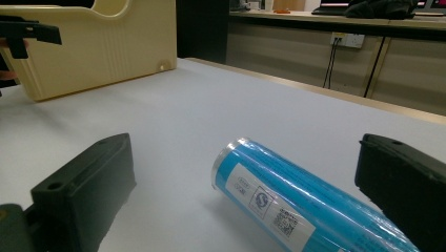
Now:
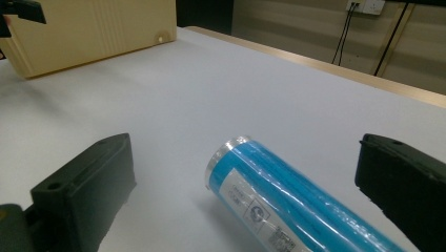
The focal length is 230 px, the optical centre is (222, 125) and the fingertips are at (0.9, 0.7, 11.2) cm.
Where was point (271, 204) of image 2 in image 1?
[274, 190]
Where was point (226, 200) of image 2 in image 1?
[232, 193]
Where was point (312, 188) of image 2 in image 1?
[311, 176]
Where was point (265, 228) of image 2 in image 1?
[270, 211]
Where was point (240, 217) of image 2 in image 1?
[246, 206]
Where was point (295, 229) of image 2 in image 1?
[297, 208]
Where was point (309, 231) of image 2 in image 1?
[310, 207]
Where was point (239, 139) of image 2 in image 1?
[240, 139]
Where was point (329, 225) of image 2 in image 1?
[327, 201]
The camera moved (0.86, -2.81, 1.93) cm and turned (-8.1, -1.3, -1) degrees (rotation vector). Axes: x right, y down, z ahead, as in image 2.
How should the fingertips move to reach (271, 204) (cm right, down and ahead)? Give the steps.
Same point in image 1: (274, 190)
Lens distortion: small
Corrected for the turn = (274, 190) rotated by (8.1, 1.3, 1) degrees = (277, 157)
Shift in y = 157 − 204 = -47 px
Pixels from centre = 157 − 125 = 32 px
Depth = (focal length × move down − pixels from centre × move ahead) ÷ shift = (230 × (-2.81) − 32 × 1.93) ÷ (-47) = (-646.3 − 61.76) ÷ (-47) = -708.06 ÷ (-47) = 15.1 cm
Right of the camera = (x − centre x) × depth ÷ focal length = (271 − 222) × 15.1 ÷ 230 = 3.2 cm
Down from the camera = (y − centre y) × depth ÷ focal length = (204 − 125) × 15.1 ÷ 230 = 5.2 cm
Offset = (right, down, depth) − fingertips = (3.2, 5.2, 15.1) − (0.9, 0.7, 11.2) = (2.3, 4.5, 3.9) cm
Between the fingers? no
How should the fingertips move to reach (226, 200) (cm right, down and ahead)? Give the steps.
Same point in image 1: (232, 193)
Lens distortion: small
Corrected for the turn = (232, 193) rotated by (8.1, 1.3, 1) degrees = (236, 159)
Shift in y = 159 − 200 = -41 px
Pixels from centre = 159 − 125 = 34 px
Depth = (focal length × move down − pixels from centre × move ahead) ÷ shift = (230 × (-2.81) − 34 × 1.93) ÷ (-41) = (-646.3 − 65.62) ÷ (-41) = -711.92 ÷ (-41) = 17.4 cm
Right of the camera = (x − centre x) × depth ÷ focal length = (226 − 222) × 17.4 ÷ 230 = 0.3 cm
Down from the camera = (y − centre y) × depth ÷ focal length = (200 − 125) × 17.4 ÷ 230 = 5.7 cm
Offset = (right, down, depth) − fingertips = (0.3, 5.7, 17.4) − (0.9, 0.7, 11.2) = (-0.6, 5.0, 6.2) cm
Between the fingers? no
